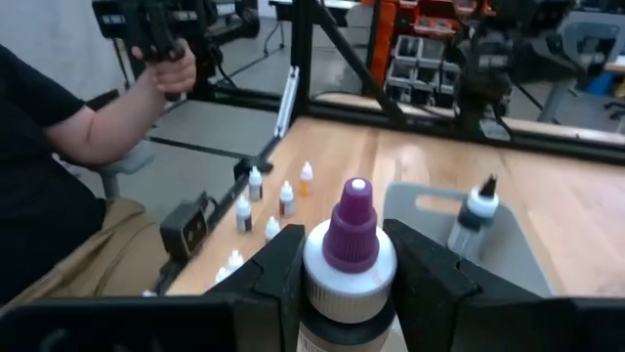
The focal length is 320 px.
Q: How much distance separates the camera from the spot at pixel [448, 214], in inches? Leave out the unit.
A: 14.7
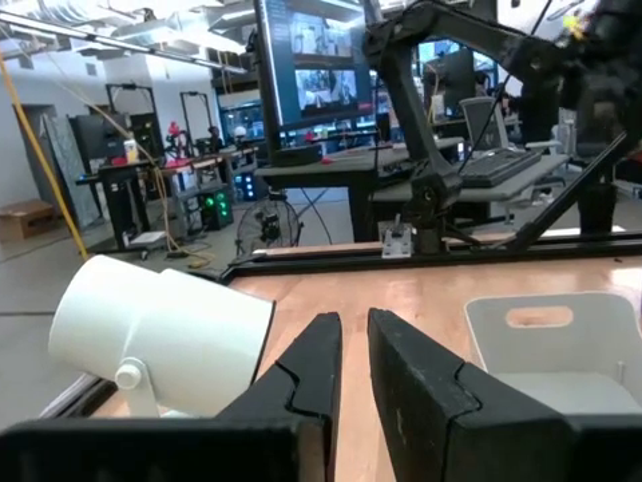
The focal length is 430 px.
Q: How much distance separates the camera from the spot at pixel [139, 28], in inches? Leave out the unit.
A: 174.7
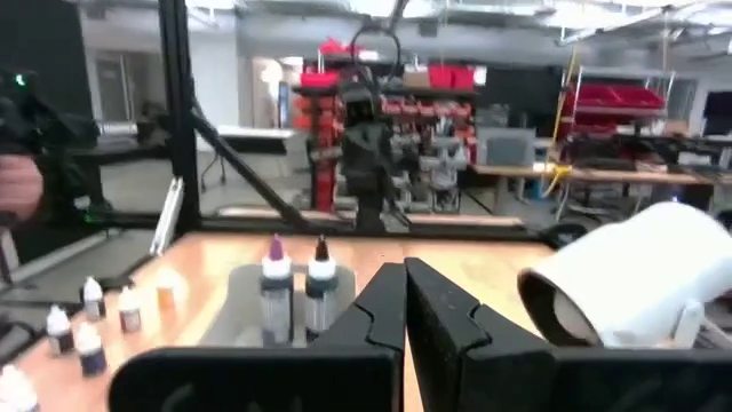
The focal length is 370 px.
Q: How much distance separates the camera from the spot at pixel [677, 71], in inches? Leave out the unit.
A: 157.9
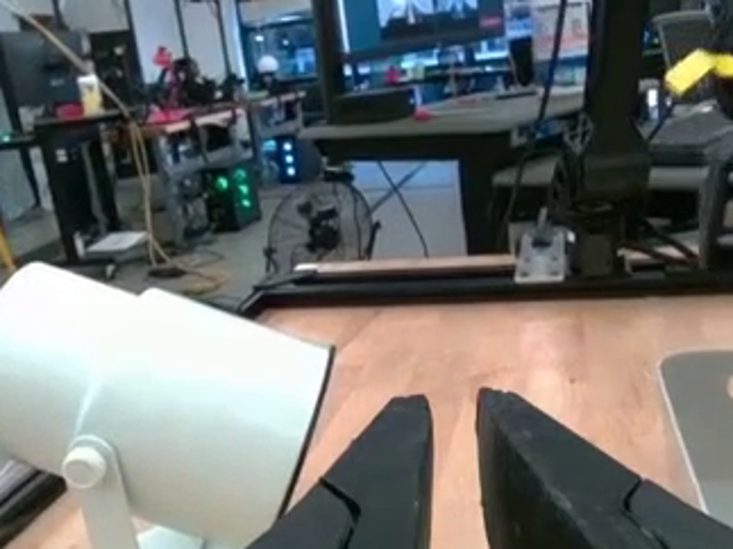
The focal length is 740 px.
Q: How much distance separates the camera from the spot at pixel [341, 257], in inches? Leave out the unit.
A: 135.0
